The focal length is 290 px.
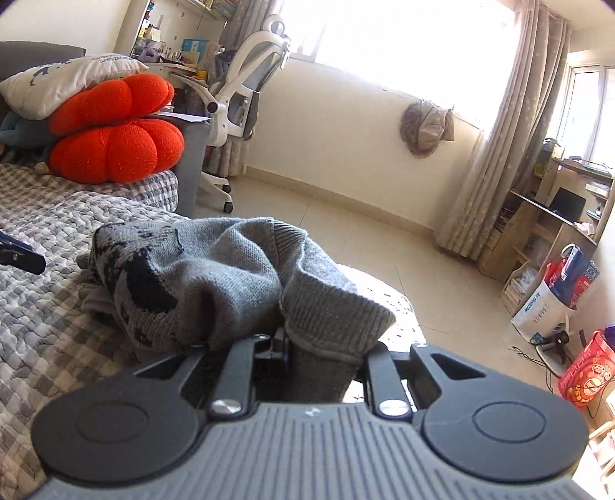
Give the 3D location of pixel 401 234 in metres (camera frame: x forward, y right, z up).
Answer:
(2.144, 0.705, 0.162)

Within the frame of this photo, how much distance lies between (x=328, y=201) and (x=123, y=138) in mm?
1910

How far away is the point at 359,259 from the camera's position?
1.532m

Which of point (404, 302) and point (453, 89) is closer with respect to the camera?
point (404, 302)

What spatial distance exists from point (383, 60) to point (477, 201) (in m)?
1.328

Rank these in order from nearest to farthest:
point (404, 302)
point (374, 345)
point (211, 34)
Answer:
point (374, 345) → point (404, 302) → point (211, 34)

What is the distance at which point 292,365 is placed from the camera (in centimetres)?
9.2

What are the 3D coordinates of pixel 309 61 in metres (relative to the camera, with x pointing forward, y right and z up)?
(1.879, -0.002, 1.521)

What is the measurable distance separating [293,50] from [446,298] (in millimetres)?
2106

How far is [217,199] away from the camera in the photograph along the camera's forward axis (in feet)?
5.320

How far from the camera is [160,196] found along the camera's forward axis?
66.5cm

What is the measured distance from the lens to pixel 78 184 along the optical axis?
1.479ft

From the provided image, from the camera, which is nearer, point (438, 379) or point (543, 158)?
point (438, 379)

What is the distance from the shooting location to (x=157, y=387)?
5.7 centimetres

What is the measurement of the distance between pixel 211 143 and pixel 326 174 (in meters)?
1.191

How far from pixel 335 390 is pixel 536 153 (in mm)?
2677

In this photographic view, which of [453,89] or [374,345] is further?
[453,89]

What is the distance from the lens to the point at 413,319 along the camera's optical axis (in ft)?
1.322

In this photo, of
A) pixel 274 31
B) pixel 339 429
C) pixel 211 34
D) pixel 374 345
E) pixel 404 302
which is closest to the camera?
pixel 339 429

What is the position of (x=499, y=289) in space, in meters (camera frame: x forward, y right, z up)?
(1.819, 1.433, -0.259)

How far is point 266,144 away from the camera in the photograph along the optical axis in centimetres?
219.0

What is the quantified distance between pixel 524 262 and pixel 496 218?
41.9 cm

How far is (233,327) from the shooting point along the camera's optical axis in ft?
0.289
